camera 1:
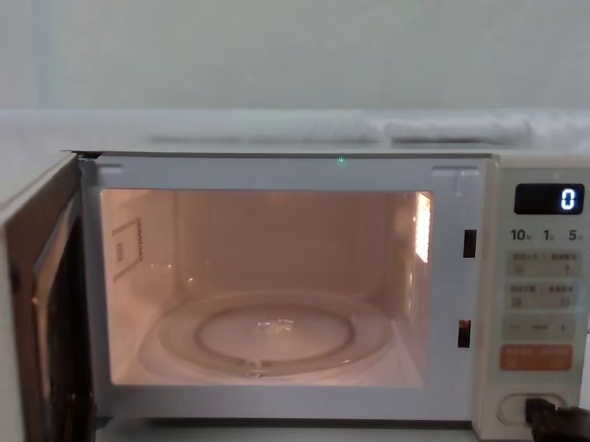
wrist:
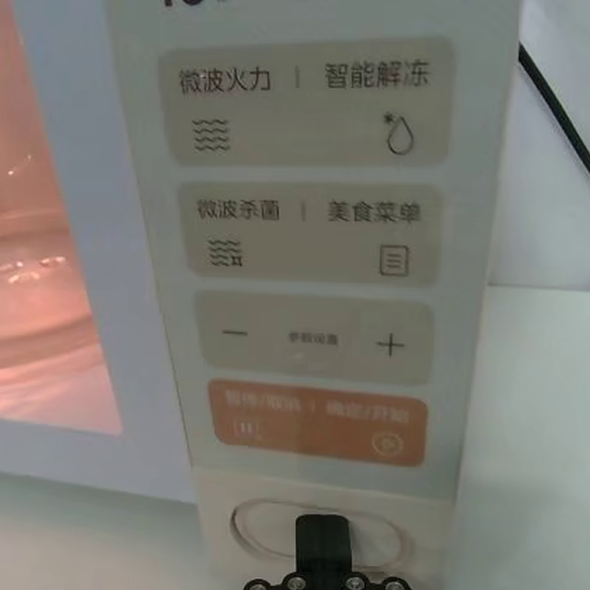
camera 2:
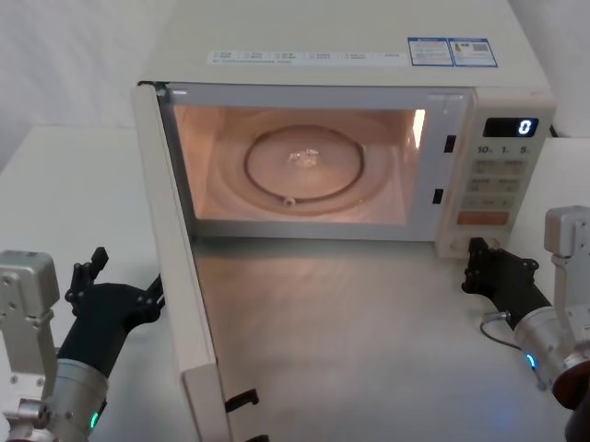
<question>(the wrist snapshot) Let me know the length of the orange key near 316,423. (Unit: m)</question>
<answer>0.059</answer>
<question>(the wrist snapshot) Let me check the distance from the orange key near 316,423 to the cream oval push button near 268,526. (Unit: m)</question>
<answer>0.047</answer>
